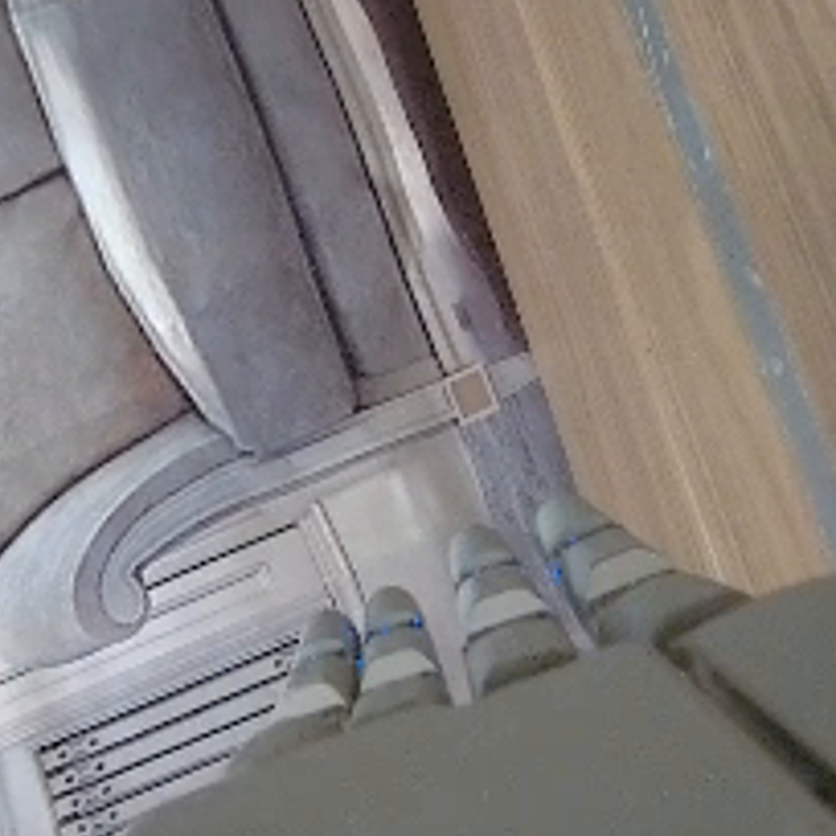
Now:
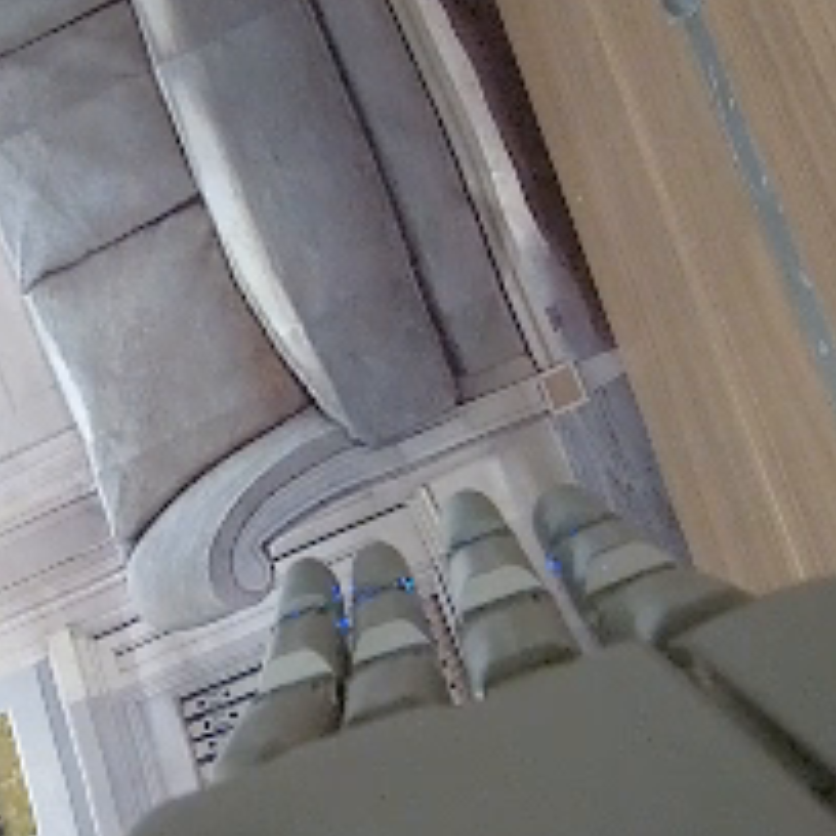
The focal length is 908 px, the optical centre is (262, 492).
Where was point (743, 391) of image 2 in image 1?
[673, 409]
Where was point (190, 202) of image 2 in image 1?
[53, 175]
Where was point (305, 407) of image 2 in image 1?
[184, 413]
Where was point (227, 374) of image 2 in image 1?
[97, 375]
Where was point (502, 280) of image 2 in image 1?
[404, 272]
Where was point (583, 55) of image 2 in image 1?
[492, 10]
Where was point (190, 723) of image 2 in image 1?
[50, 777]
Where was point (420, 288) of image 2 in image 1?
[314, 279]
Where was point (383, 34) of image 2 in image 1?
out of view
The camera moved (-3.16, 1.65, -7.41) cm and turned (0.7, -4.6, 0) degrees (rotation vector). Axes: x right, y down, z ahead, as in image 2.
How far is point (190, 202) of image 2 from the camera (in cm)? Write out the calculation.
In image 1: (53, 175)
Lens distortion: small, but non-square pixels can throw off triangulation
Estimated depth ≈ 64.2 cm
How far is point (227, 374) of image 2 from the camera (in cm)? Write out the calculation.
In image 1: (97, 375)
Lens distortion: small, but non-square pixels can throw off triangulation
Estimated depth ≈ 64.1 cm
